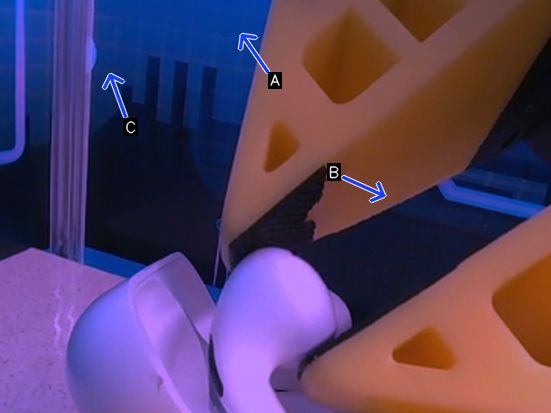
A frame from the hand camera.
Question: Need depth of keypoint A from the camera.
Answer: In camera coordinates, keypoint A has a depth of 29.7 in.

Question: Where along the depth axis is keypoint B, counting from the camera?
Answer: From the viewpoint of this photo, keypoint B is 3.8 in away.

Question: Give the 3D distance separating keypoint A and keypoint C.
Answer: Keypoint C lies at a distance from keypoint A of about 8.2 in.

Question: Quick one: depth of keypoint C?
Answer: Keypoint C has a depth from the camera of 32.9 in.

